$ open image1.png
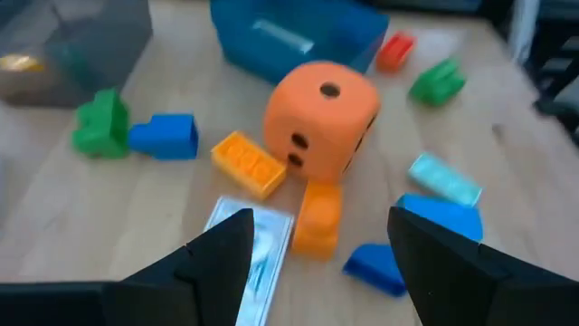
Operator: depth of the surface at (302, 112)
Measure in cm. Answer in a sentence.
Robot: The camera sees the surface at (302, 112) at a depth of 22.4 centimeters.
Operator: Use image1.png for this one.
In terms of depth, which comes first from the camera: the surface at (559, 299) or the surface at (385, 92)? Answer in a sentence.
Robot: When the surface at (559, 299) and the surface at (385, 92) are compared by distance to the camera, the closer is the surface at (559, 299).
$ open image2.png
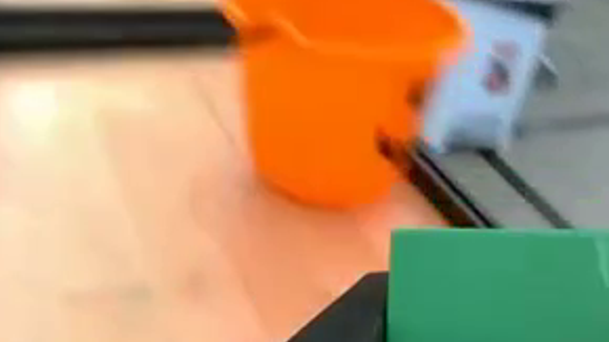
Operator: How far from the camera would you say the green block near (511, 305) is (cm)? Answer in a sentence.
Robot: Relative to the camera, the green block near (511, 305) sits at a depth of 8.4 centimeters.
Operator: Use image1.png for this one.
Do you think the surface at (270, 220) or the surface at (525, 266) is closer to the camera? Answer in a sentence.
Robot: Comparing the surface at (270, 220) with the surface at (525, 266), the nearer to the camera is the surface at (525, 266).
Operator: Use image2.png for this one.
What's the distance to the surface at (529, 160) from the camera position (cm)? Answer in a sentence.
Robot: From where the picture was taken, the surface at (529, 160) is about 230.7 centimeters away.
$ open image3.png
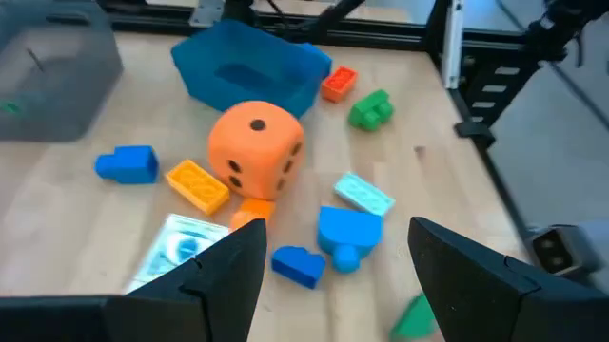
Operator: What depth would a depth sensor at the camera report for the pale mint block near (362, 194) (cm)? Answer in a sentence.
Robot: The distance from the camera to the pale mint block near (362, 194) is 35.8 centimeters.
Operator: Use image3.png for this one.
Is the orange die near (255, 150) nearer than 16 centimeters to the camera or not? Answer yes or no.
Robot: no
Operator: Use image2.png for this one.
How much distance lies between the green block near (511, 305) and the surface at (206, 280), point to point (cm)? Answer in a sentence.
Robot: The distance separating the green block near (511, 305) and the surface at (206, 280) is roughly 34.9 centimeters.
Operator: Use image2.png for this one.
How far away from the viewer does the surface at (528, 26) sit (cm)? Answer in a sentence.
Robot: From the lens, the surface at (528, 26) is about 204.6 centimeters away.
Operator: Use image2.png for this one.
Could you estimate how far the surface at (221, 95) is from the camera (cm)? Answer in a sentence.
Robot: From where the picture was taken, the surface at (221, 95) is about 62.1 centimeters away.
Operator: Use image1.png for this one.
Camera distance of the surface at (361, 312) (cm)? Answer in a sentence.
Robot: Seen from the camera, the surface at (361, 312) lies at a depth of 21.8 centimeters.
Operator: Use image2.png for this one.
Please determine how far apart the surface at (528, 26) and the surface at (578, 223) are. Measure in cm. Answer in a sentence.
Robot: Measured in 3D, the distance from the surface at (528, 26) to the surface at (578, 223) is 63.9 centimeters.
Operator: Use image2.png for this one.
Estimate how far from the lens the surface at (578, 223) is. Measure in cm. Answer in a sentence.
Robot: Along the camera's viewing axis, the surface at (578, 223) is 200.9 centimeters out.
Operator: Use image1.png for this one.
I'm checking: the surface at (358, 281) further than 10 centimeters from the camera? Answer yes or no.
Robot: yes
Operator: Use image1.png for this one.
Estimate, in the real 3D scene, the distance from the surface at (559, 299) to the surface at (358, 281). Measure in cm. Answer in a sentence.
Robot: In the real scene, the surface at (559, 299) and the surface at (358, 281) are separated by 20.0 centimeters, point to point.
